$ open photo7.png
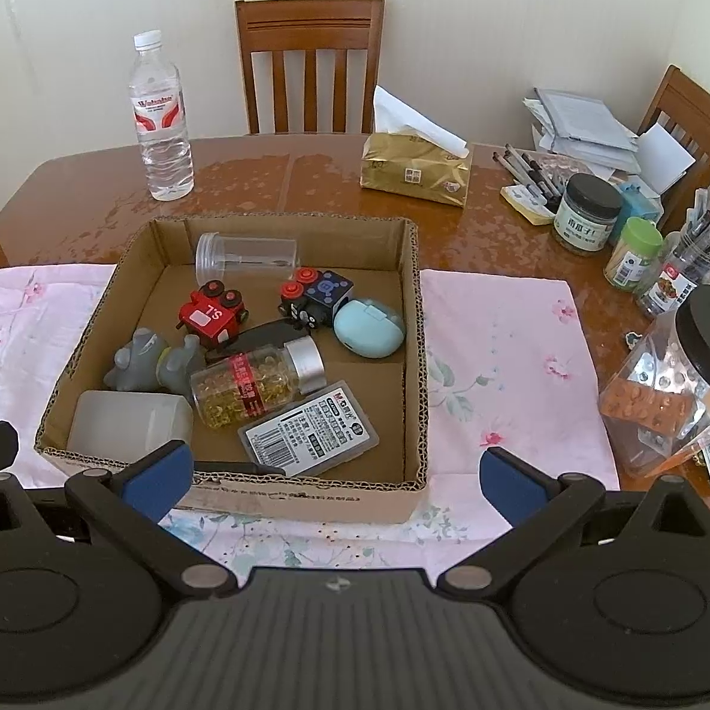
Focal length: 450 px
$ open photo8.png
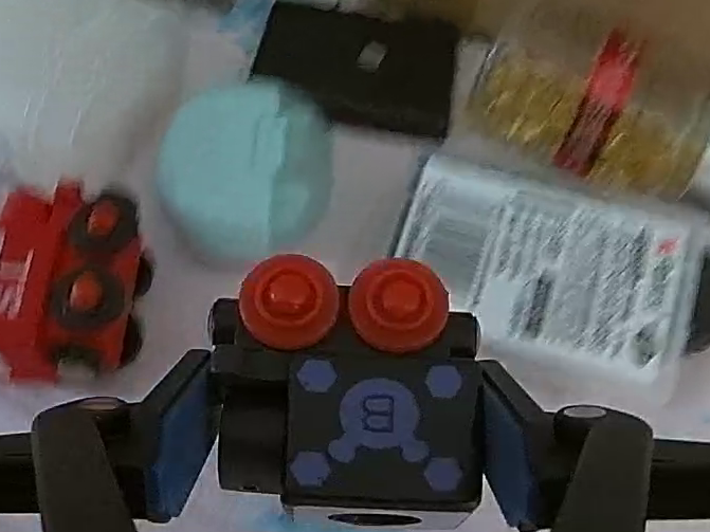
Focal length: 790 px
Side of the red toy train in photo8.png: left.
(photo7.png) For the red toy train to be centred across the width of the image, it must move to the right.
